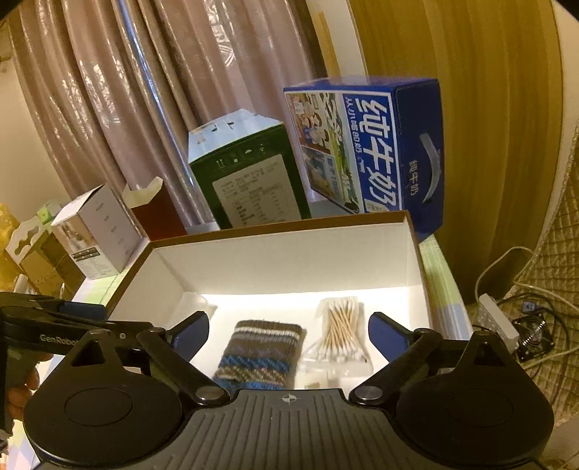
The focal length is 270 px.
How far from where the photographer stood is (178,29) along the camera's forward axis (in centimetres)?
86.0

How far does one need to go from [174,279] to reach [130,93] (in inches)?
48.99

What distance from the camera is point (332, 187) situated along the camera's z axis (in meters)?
0.478

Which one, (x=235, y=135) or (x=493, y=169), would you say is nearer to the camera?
(x=235, y=135)

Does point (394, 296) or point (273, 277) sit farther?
point (273, 277)

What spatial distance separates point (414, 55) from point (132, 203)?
1.822 feet

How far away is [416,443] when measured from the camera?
1.52 inches

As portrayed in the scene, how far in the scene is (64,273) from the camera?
3.008 feet

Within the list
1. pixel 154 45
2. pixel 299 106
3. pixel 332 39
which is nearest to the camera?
pixel 299 106

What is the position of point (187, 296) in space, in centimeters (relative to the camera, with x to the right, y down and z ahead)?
(-16.3, 7.4, 41.0)

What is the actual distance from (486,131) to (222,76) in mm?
1108

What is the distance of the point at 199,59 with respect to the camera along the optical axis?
0.988m

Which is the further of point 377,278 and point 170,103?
point 170,103

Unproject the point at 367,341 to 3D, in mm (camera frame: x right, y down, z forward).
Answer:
(85, 100, 277)

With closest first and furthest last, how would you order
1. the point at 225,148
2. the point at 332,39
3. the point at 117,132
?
the point at 225,148 < the point at 332,39 < the point at 117,132

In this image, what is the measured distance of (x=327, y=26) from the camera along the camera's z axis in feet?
1.798

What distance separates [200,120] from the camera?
1194 mm

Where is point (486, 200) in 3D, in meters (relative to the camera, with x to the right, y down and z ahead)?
(0.447, -0.114, 0.486)

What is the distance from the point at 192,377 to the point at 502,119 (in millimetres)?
623

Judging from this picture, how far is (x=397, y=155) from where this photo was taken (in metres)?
0.280

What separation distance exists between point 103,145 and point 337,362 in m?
1.621

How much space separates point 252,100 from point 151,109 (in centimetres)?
52.3

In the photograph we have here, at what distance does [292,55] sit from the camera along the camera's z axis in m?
0.979
